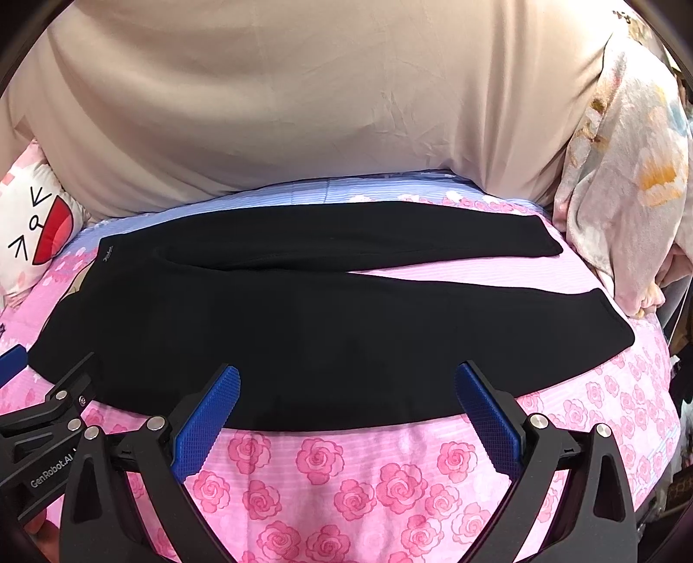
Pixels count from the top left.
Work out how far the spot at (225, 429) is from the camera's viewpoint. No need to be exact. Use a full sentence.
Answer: The range from the camera to the spot at (225, 429) is 7 inches.
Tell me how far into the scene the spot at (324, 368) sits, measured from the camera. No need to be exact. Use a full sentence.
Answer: In camera coordinates, the spot at (324, 368) has a depth of 9 inches.
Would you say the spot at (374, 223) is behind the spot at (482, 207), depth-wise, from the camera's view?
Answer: No.
